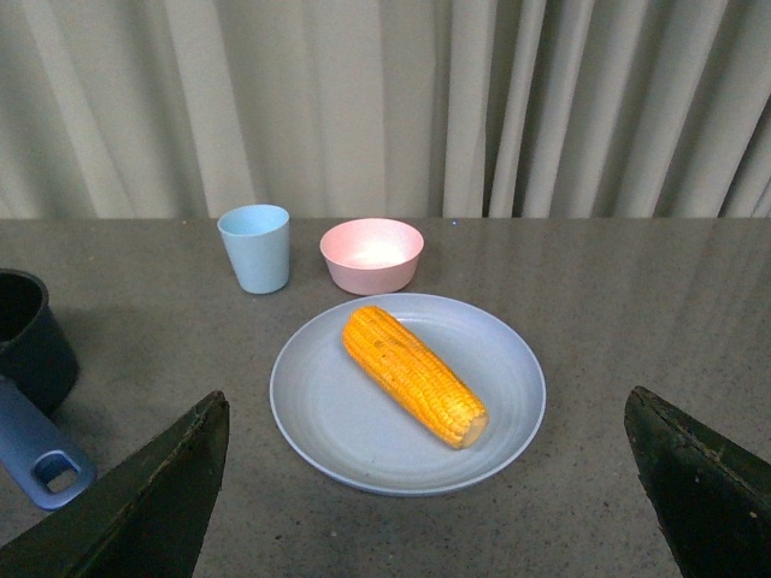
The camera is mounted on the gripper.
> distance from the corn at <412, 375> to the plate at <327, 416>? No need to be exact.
8 cm.
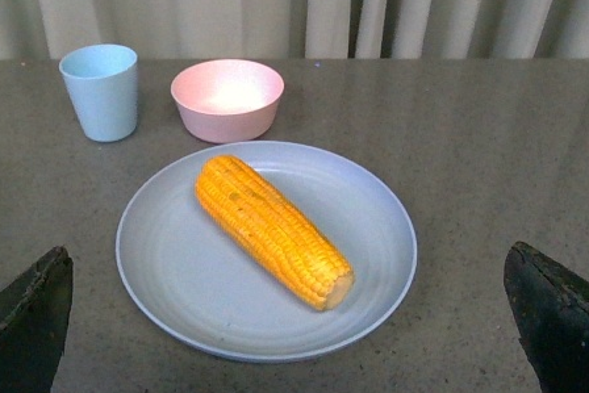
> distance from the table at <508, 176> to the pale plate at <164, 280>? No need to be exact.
33 cm.
